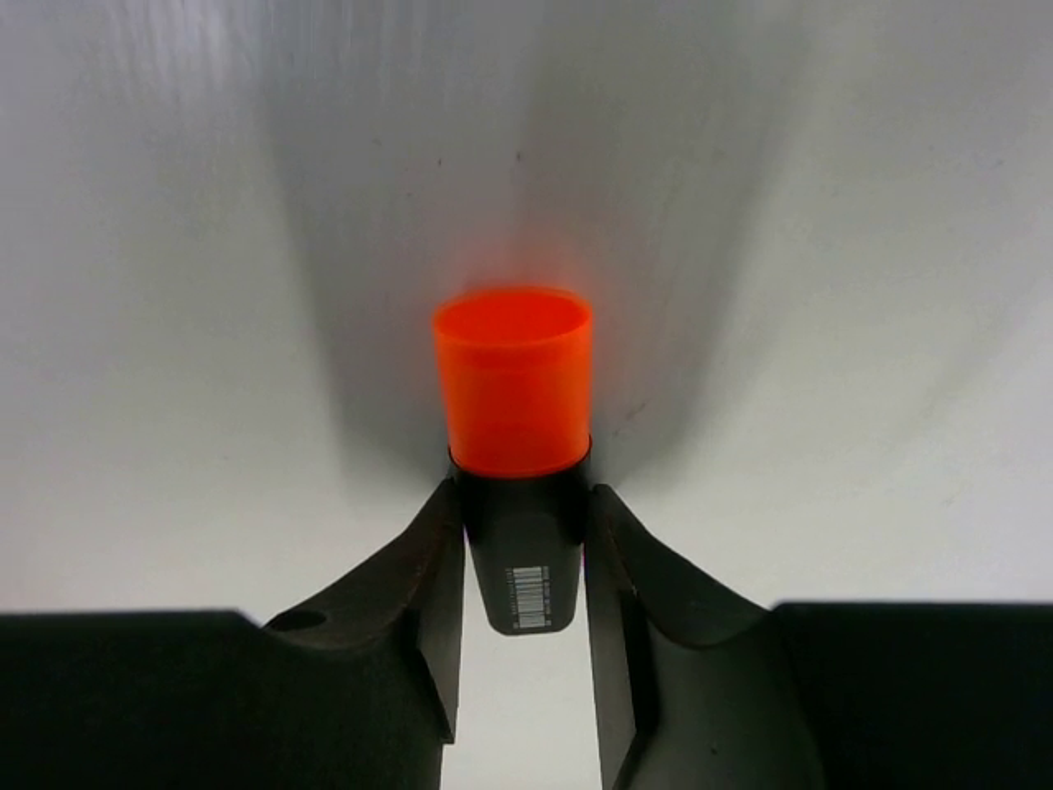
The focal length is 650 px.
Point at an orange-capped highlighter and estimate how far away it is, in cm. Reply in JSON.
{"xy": [514, 346], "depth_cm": 10.2}
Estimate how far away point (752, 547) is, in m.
0.166
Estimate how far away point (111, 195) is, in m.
0.098
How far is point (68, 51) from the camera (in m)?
0.084
